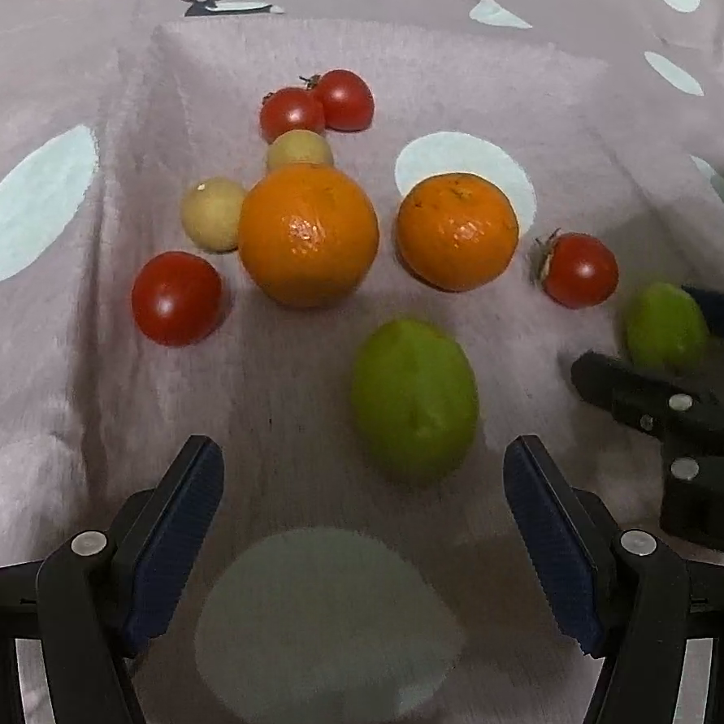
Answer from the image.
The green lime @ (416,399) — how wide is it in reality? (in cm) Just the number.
3.4
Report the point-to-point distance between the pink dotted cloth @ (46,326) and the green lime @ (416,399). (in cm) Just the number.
10.3
